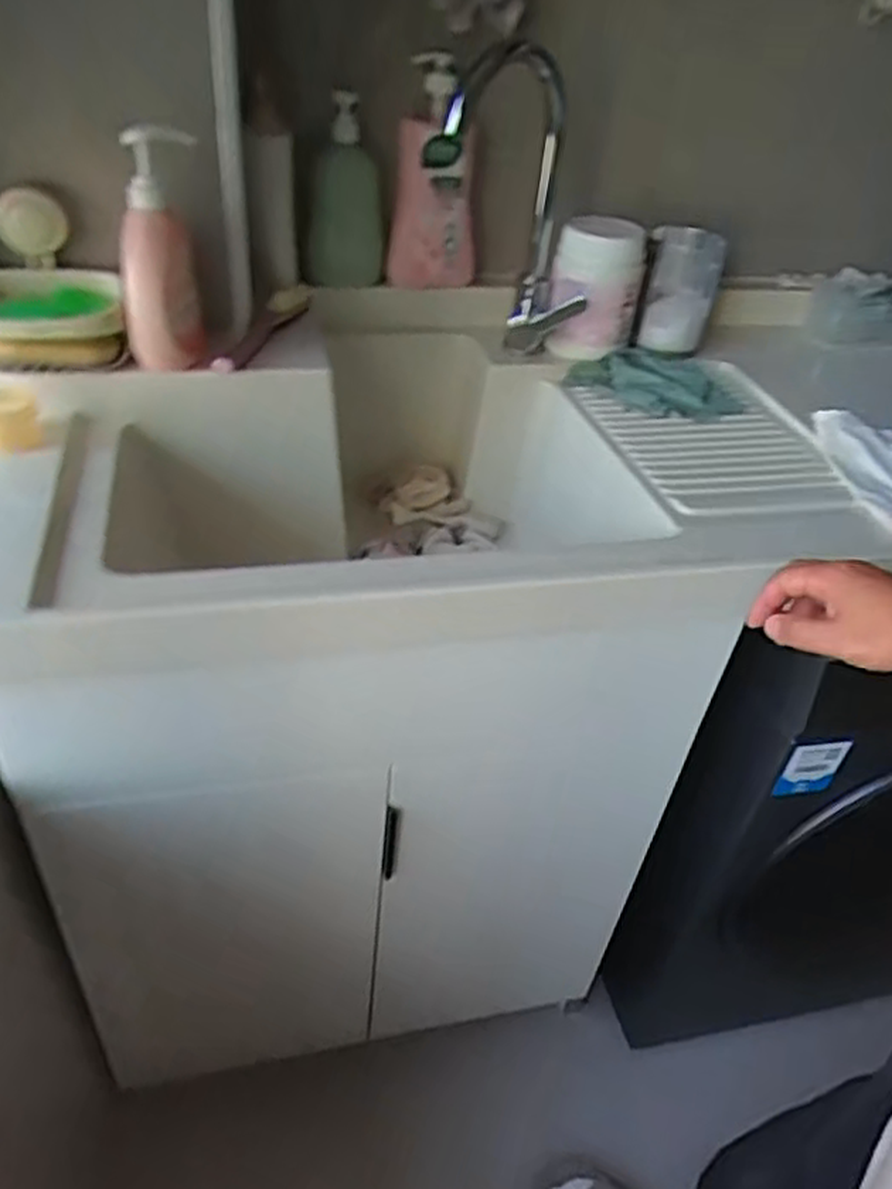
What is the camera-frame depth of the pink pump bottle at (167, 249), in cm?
81.2
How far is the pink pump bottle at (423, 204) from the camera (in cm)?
108.0
